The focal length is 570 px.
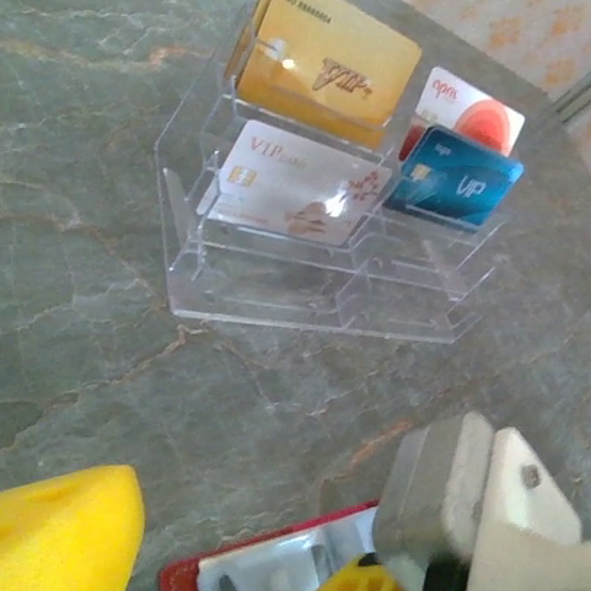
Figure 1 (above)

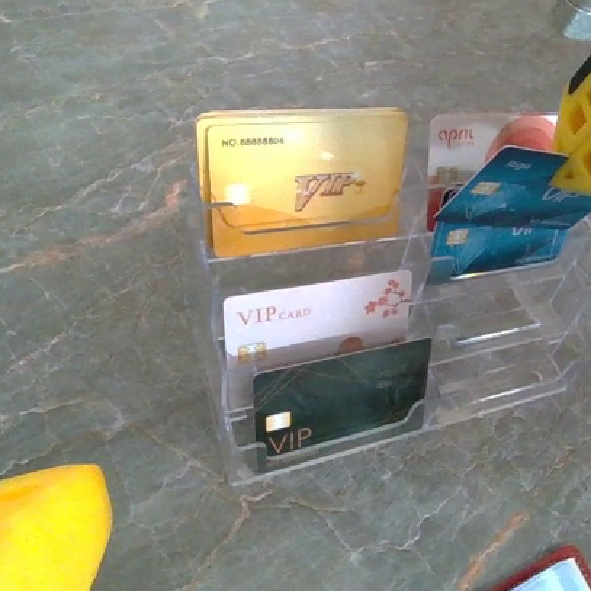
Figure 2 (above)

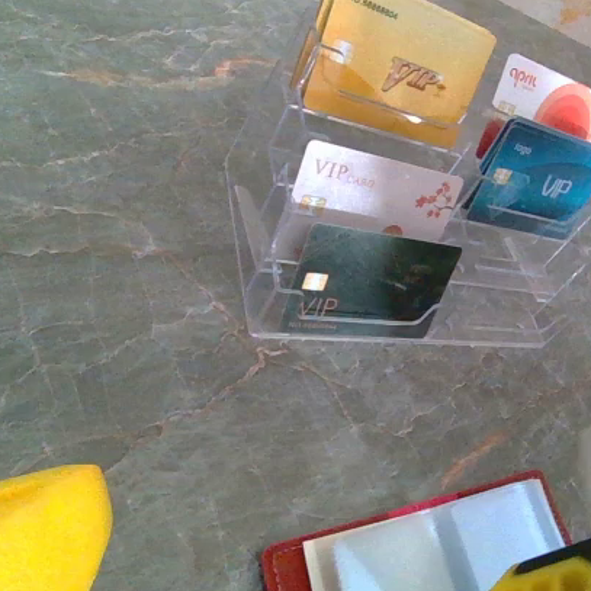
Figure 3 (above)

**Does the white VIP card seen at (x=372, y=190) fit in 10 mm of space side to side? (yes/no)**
no

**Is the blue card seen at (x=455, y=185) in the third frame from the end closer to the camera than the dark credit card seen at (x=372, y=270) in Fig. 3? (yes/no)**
no

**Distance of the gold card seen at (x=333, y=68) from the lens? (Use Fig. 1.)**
273 mm

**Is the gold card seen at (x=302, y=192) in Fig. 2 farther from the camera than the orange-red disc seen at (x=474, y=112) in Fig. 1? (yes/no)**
no

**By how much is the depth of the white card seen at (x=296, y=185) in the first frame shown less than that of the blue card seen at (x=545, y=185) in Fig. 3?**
42 mm

